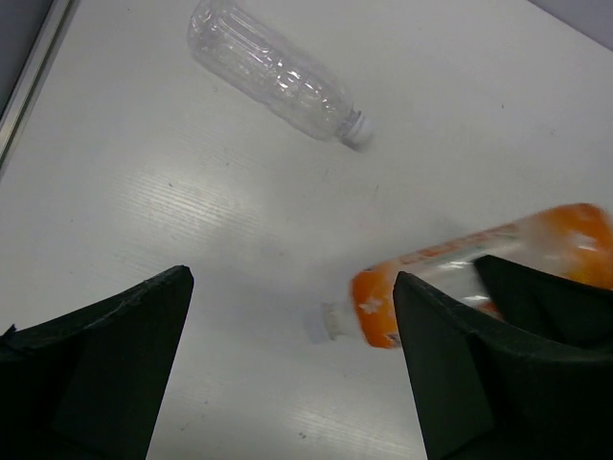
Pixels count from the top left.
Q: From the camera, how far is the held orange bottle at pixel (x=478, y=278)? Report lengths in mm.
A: approx. 248 mm
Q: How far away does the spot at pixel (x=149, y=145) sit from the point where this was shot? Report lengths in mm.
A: approx. 391 mm
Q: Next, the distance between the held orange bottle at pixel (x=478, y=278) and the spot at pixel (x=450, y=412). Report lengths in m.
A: approx. 0.172 m
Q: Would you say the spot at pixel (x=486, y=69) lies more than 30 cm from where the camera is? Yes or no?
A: yes
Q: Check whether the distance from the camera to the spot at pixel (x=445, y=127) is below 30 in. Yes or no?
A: yes
